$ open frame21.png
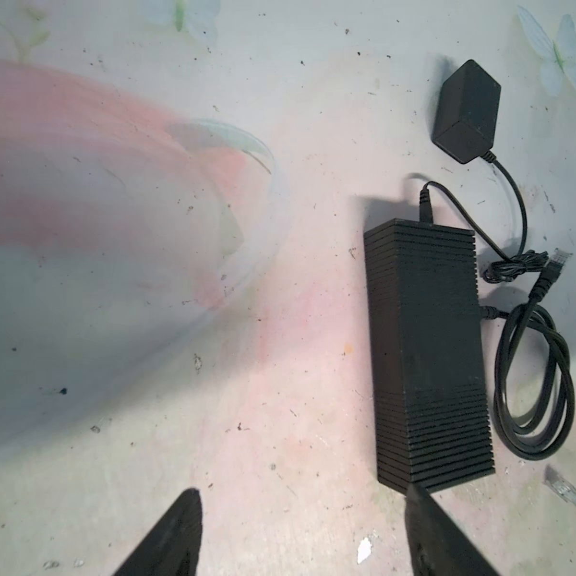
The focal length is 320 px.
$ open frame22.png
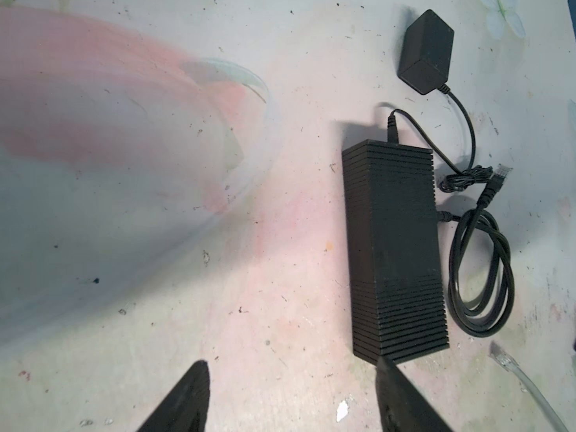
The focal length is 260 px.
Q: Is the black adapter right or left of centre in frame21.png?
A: Right
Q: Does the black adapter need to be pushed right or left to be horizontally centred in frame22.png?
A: Left
